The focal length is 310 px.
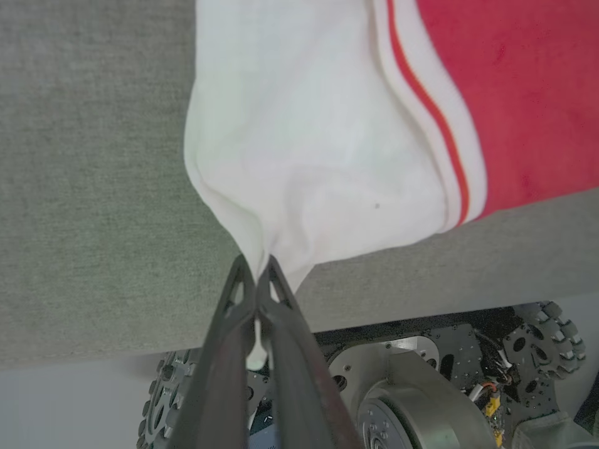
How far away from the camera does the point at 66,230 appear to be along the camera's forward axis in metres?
0.111

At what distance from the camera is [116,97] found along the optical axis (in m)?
0.101

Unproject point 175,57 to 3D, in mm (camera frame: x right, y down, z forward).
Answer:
(-44, -60, 104)

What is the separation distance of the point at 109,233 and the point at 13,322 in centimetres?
6.3

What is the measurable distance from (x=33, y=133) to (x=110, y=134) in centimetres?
2.7

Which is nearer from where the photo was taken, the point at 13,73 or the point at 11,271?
the point at 13,73

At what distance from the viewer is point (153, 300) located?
0.134 m

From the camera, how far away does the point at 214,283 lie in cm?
14.0

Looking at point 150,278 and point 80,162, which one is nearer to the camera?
point 80,162

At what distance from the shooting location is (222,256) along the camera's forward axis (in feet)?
0.442

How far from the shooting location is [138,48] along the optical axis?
3.88 inches

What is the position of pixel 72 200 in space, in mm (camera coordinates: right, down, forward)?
(-88, -9, 108)

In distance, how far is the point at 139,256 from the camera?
0.407ft

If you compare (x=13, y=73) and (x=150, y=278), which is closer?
(x=13, y=73)

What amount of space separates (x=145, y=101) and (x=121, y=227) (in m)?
0.051

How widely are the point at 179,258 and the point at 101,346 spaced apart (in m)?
0.060

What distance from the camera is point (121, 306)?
0.131 metres

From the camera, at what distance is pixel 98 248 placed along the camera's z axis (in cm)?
11.8

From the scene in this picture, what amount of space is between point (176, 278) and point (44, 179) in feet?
0.214

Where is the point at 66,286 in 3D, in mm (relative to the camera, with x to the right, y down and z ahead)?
(-100, 27, 120)

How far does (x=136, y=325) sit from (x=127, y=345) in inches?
0.55
